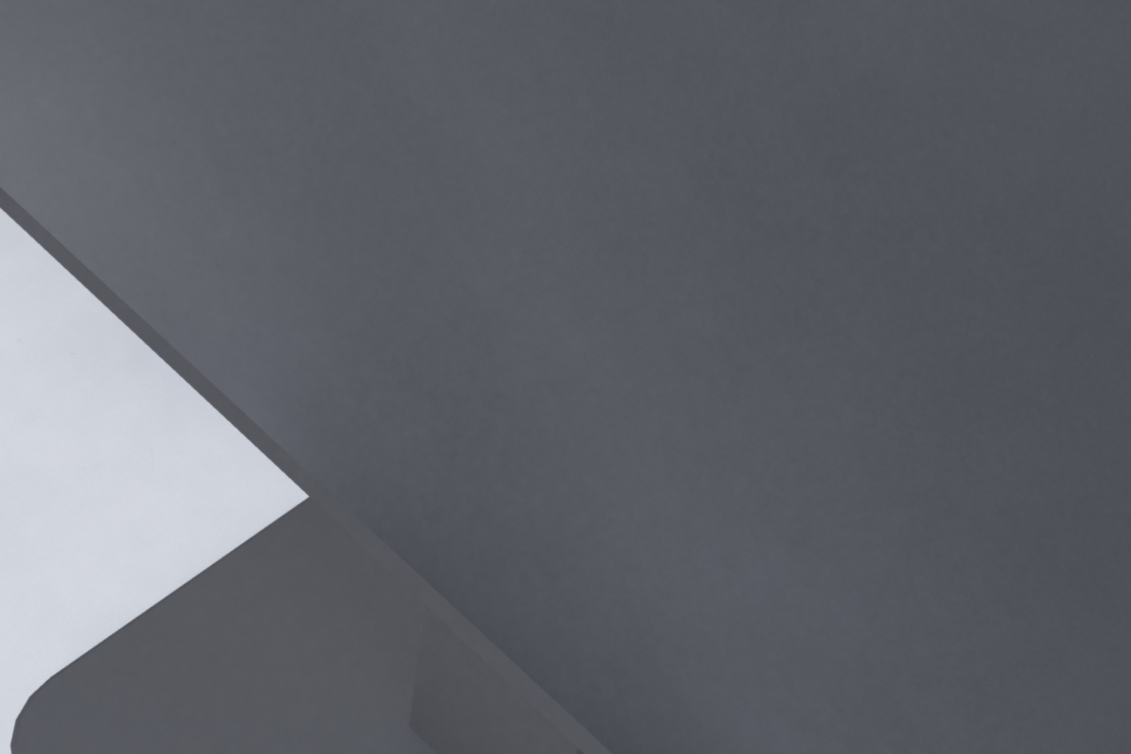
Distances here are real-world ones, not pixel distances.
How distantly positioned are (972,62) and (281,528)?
348 mm

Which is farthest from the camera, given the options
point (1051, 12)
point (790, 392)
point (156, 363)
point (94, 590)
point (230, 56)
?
point (156, 363)

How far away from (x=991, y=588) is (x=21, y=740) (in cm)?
30.6

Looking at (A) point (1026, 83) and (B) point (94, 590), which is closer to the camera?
(A) point (1026, 83)

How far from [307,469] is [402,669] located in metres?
0.104

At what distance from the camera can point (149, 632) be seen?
0.471 meters

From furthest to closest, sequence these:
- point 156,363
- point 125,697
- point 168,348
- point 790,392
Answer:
point 156,363
point 125,697
point 168,348
point 790,392

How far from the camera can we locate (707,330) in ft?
0.844

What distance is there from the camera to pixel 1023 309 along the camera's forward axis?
209 millimetres

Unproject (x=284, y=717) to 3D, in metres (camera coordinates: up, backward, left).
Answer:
(-0.099, -0.460, 0.082)

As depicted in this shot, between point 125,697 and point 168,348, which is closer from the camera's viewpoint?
point 168,348

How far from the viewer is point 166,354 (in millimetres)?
423

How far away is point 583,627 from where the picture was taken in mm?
337

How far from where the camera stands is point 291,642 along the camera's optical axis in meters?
0.476

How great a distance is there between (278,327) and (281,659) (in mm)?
144

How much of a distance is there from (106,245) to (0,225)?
19.1cm

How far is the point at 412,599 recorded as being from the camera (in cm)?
49.1

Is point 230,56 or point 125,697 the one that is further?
point 125,697

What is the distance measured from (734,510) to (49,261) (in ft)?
1.218

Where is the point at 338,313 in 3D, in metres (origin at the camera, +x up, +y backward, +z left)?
(0.014, -0.343, 0.049)

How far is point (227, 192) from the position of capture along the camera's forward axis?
350 millimetres

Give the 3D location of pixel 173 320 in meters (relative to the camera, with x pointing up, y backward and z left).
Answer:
(0.015, -0.407, 0.101)

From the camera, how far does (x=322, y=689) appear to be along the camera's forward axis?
0.467m
